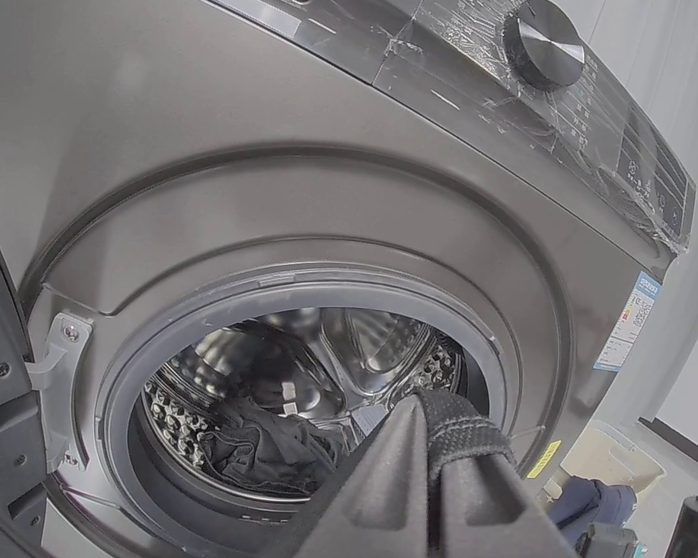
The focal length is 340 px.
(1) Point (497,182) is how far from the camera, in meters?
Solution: The depth is 0.185 m.
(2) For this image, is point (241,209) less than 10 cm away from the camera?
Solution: Nope
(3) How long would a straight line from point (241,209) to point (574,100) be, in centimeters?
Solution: Looks like 21.8 cm.
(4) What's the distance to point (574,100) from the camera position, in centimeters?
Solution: Estimated at 17.1 cm.
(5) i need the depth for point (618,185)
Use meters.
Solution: Roughly 0.198 m from the viewpoint.
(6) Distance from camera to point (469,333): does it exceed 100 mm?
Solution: Yep
